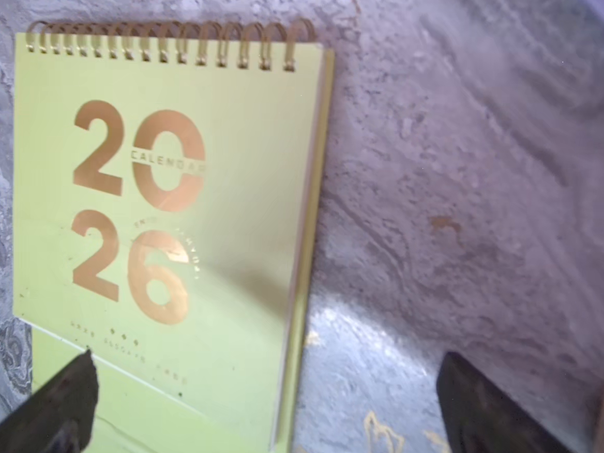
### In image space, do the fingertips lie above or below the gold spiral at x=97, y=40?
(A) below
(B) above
A

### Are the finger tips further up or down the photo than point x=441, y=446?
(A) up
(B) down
A

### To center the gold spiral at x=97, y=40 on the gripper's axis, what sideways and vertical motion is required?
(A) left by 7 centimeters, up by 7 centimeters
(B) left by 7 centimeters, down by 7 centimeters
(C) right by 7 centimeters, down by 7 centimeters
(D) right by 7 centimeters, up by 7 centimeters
A

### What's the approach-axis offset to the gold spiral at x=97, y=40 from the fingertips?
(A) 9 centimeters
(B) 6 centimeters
A

